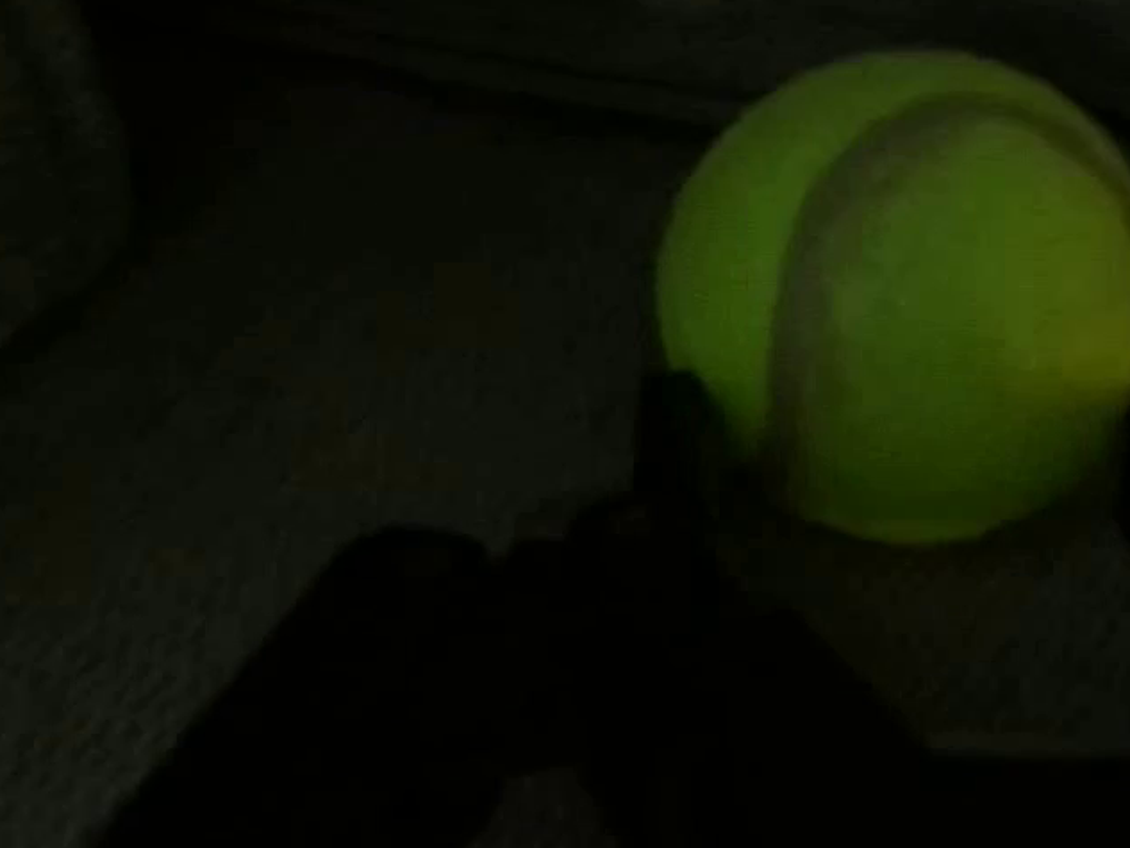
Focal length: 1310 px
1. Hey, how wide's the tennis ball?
5.8 centimeters wide.
